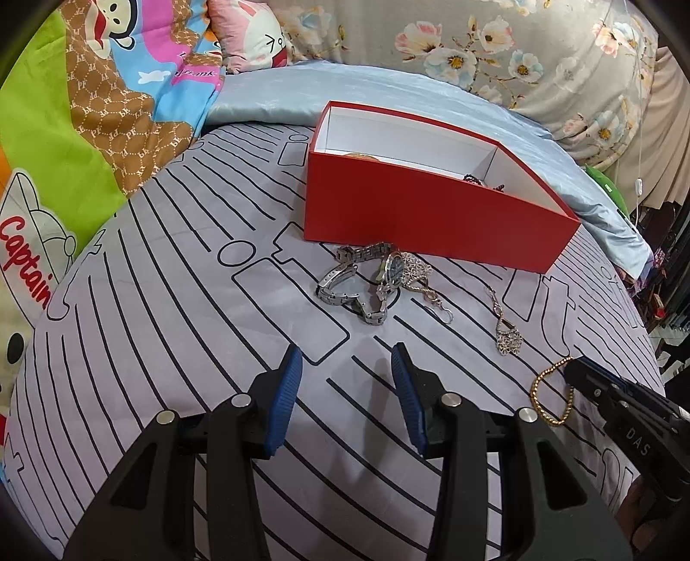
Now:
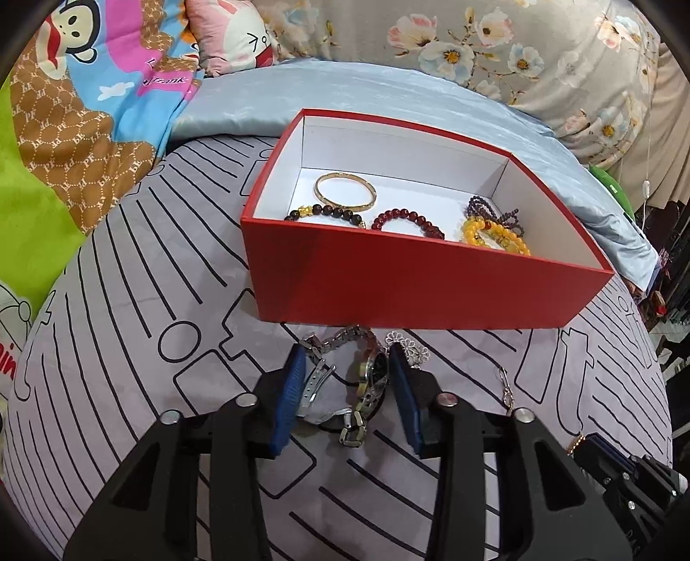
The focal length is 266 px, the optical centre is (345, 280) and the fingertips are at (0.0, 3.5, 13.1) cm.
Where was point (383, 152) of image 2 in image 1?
[394, 139]
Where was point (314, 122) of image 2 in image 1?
[339, 112]
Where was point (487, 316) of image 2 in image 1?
[477, 251]
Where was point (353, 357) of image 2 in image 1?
[377, 268]
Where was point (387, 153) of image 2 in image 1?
[397, 140]
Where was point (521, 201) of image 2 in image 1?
[507, 180]
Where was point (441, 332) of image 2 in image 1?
[441, 258]
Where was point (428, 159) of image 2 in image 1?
[431, 145]
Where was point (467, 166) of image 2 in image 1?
[462, 152]
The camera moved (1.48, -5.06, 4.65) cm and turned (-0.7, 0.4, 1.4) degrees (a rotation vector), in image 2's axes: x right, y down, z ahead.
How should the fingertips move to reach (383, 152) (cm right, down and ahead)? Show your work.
Match in image 1: (394, 139)
Lens distortion: too large to triangulate
Depth: about 23.8 cm
Right of the camera: about 3.7 cm
Down from the camera: about -12.5 cm
From the fingertips = (right, down, depth) - fingertips = (3.7, -12.5, 23.8) - (0.0, 3.5, 13.1) = (3.7, -16.0, 10.7) cm
If I closed now, would that point be between the fingertips? no
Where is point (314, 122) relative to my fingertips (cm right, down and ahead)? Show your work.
Match in image 1: (339, 112)
Lens distortion: too large to triangulate
Depth: about 21.5 cm
Right of the camera: about -2.8 cm
Down from the camera: about -14.6 cm
From the fingertips = (right, down, depth) - fingertips = (-2.8, -14.6, 21.5) - (0.0, 3.5, 13.1) = (-2.8, -18.1, 8.4) cm
If I closed now, would that point be between the fingertips? no
